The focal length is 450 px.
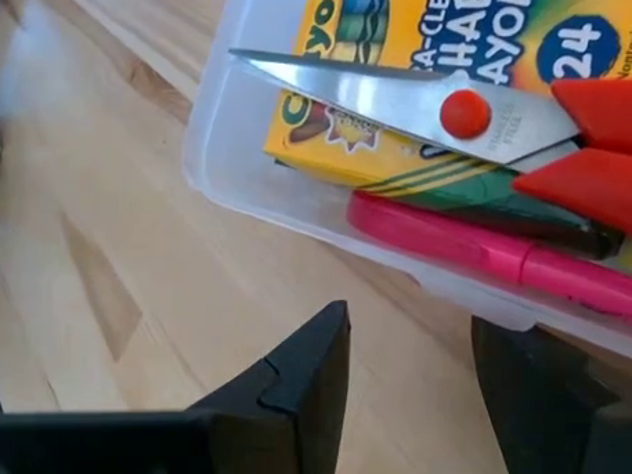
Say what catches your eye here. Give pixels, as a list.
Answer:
- yellow-green crayon pack (408,31)
- pink-red pen (477,241)

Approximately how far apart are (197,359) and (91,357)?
88 mm

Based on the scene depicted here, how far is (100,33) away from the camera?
0.29m

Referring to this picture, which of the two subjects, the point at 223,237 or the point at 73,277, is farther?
the point at 73,277

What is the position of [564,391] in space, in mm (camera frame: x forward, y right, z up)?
(60, 36, -23)

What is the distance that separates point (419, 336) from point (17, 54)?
386 mm

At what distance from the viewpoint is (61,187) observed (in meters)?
0.29

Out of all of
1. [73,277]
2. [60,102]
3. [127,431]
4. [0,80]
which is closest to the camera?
[127,431]

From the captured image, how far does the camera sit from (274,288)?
15.9 cm

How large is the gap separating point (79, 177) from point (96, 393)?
0.12 metres

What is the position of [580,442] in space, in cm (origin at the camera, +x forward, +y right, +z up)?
(5.7, 3.6, -2.9)

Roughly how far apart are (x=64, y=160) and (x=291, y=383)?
0.28m

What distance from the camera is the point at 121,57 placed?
0.27 meters

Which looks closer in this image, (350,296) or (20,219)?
(350,296)

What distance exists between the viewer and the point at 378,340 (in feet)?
0.43

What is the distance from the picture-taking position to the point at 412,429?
0.12 meters

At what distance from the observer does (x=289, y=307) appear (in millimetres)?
154

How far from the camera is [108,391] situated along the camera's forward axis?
0.22 m
